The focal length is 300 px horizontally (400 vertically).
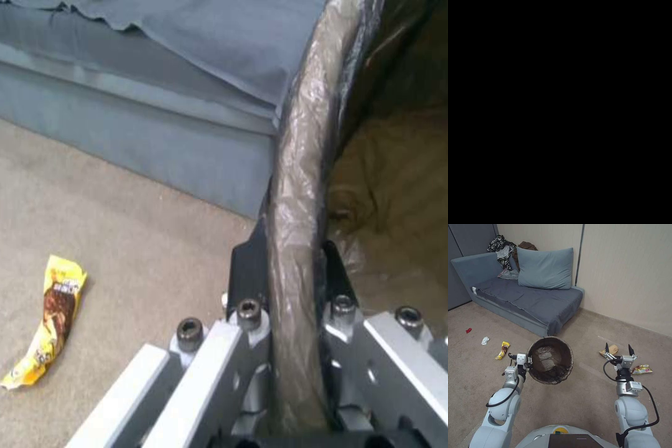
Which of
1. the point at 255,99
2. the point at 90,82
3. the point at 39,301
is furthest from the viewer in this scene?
the point at 90,82

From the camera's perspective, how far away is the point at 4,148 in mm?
986

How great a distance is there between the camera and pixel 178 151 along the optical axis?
2.349 feet

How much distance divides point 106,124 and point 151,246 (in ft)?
0.968

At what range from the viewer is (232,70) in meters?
0.516

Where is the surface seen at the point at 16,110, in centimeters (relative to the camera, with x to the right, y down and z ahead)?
(-67.2, -27.7, 105.3)

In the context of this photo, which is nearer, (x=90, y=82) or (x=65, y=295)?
(x=65, y=295)

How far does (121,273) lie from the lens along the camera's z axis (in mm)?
657

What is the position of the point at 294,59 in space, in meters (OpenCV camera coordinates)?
(0.111, -0.193, 0.470)

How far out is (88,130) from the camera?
34.57 inches

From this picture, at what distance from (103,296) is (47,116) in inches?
22.23

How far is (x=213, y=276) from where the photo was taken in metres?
0.630

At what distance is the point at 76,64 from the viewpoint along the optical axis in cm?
73.0

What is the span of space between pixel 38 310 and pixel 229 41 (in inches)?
19.94

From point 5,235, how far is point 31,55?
35.4 cm

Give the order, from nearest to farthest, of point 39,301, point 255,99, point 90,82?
point 255,99 < point 39,301 < point 90,82

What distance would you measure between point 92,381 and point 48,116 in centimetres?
69.4

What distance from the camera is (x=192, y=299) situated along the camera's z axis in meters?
0.600

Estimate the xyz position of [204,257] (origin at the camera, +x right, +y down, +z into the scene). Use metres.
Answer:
(-0.040, 0.054, 0.663)

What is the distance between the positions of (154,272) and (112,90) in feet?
1.056

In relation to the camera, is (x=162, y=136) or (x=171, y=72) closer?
(x=171, y=72)

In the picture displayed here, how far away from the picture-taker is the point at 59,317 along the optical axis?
22.26 inches

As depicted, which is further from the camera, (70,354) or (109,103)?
(109,103)
